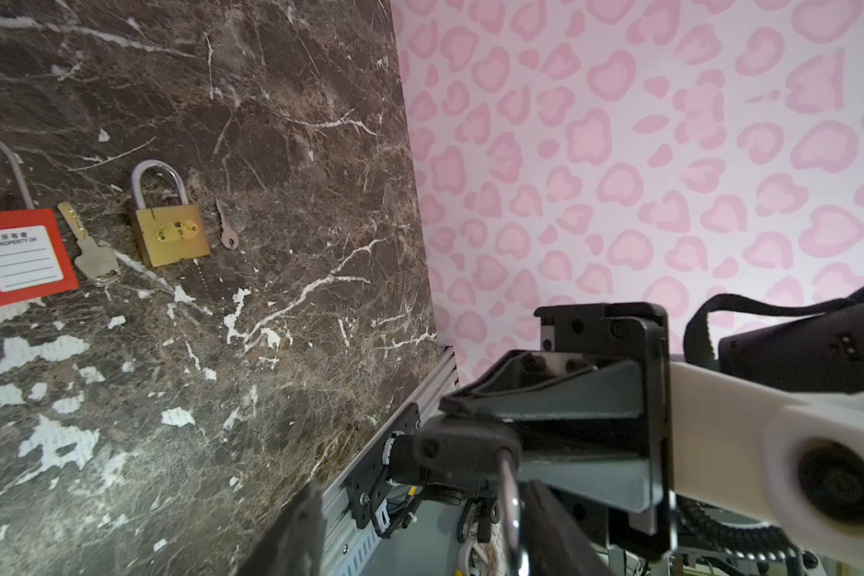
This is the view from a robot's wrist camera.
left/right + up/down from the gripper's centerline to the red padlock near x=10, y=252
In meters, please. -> Left: 0.217 metres; up: 0.014 metres.
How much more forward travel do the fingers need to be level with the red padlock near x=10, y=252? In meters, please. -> 0.127 metres.
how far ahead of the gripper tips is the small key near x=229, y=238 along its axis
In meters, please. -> 0.266 metres.
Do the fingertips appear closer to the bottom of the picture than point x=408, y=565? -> No.
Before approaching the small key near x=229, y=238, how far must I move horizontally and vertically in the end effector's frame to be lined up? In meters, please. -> Left: 0.170 metres; down: 0.028 metres.
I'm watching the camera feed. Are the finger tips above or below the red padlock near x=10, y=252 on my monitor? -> Below.
